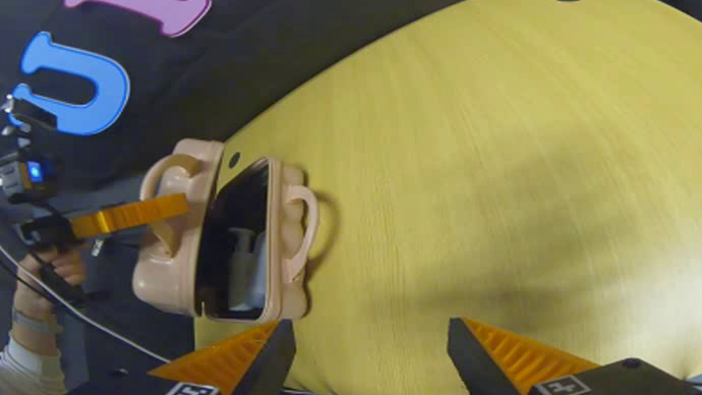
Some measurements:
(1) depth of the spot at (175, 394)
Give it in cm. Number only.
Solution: 6.0
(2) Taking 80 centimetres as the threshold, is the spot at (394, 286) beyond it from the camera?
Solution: No.
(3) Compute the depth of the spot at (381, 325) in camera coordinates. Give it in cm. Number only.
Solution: 33.7
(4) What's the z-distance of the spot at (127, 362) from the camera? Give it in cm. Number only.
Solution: 38.3
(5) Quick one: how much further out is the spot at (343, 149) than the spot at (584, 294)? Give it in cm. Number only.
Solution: 30.1
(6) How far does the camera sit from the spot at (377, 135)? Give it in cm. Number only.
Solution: 46.3
